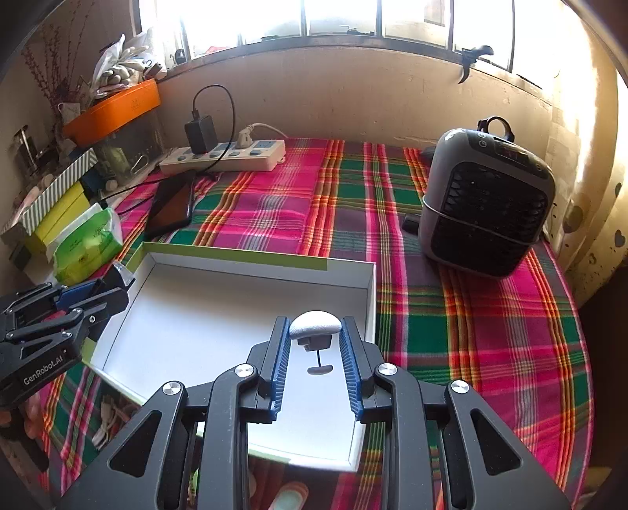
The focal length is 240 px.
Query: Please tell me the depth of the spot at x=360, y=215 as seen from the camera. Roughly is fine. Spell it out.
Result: two hundred seventy-two millimetres
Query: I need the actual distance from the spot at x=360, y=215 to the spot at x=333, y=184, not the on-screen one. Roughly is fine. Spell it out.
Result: seventy-seven millimetres
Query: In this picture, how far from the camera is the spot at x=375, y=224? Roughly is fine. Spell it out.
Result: two hundred fifty-nine millimetres
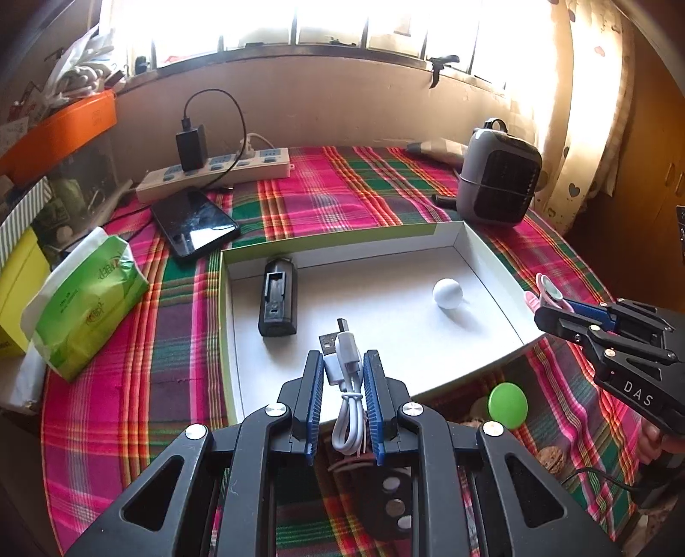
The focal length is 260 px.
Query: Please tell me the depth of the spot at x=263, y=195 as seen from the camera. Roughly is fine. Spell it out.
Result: three hundred eighteen millimetres
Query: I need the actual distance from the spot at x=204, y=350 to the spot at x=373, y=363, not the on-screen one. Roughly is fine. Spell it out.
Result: one hundred thirty-seven millimetres
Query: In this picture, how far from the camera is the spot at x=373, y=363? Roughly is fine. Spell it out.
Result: one hundred five millimetres
